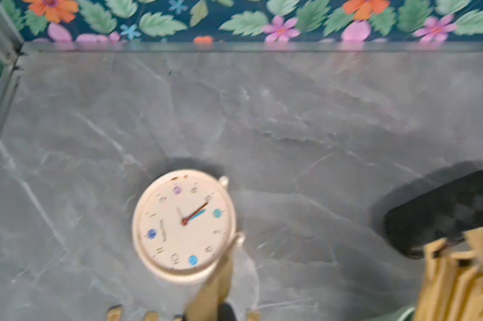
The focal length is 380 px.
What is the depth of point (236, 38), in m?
0.644
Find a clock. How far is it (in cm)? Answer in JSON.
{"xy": [184, 213], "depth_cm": 46.5}
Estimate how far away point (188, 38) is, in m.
0.649
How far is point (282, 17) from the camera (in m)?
0.605
